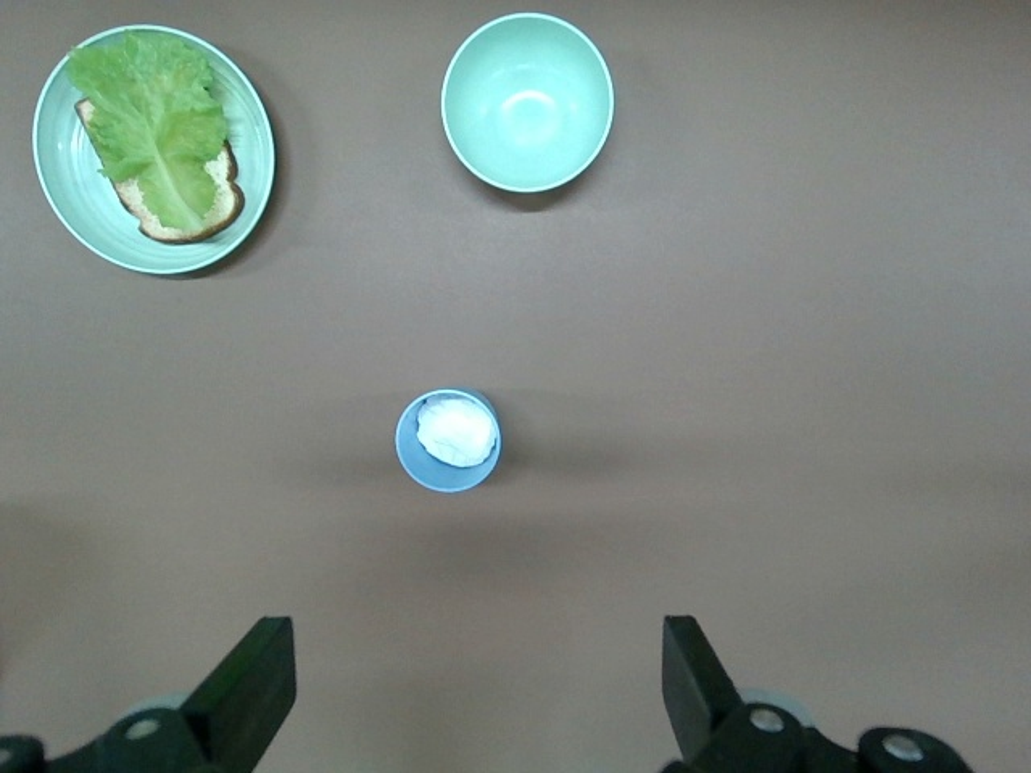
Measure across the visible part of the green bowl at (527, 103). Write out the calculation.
True size: about 13.7 cm
Edges: (442, 103), (612, 103)
Size in the image = 612 - 442 = 170 px
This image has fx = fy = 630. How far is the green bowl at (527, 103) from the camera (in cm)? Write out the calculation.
Distance = focal length * true size / size in the image = 630 * 13.7 / 170 = 50.8 cm
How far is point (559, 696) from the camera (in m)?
0.610
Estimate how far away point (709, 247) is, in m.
0.554
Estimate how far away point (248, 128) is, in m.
0.535
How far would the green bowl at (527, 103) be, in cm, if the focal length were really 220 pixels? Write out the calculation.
Distance = focal length * true size / size in the image = 220 * 13.7 / 170 = 17.7 cm
